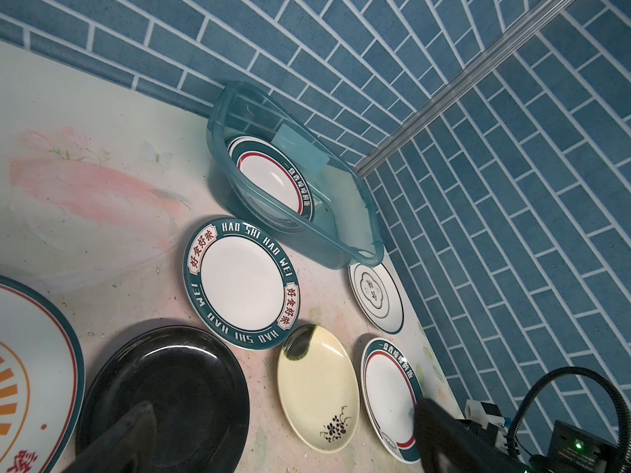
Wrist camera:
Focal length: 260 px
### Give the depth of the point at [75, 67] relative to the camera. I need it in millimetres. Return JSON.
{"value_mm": 350}

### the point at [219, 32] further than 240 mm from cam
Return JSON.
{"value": true}

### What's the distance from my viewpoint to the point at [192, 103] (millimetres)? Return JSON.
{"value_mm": 476}

